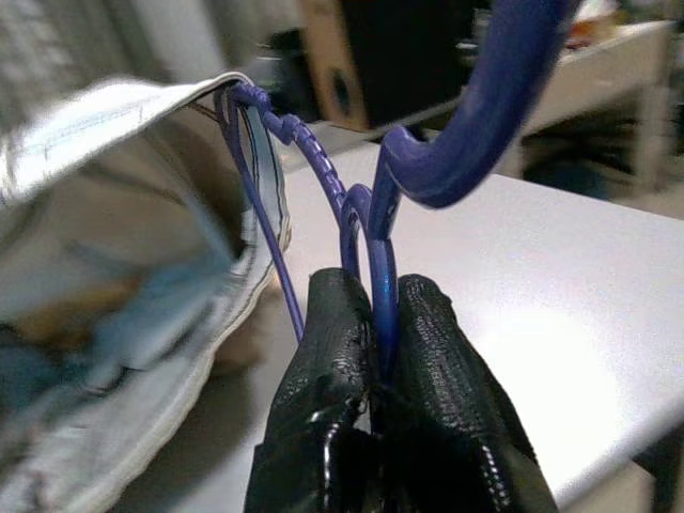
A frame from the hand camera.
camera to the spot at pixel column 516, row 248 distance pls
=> 0.397 m
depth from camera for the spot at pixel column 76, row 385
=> 0.307 m
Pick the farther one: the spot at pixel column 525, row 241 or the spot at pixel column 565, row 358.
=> The spot at pixel column 525, row 241
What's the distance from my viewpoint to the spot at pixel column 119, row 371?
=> 0.296 m
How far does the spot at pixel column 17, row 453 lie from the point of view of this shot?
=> 0.279 m
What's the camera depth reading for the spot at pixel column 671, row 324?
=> 0.275 m
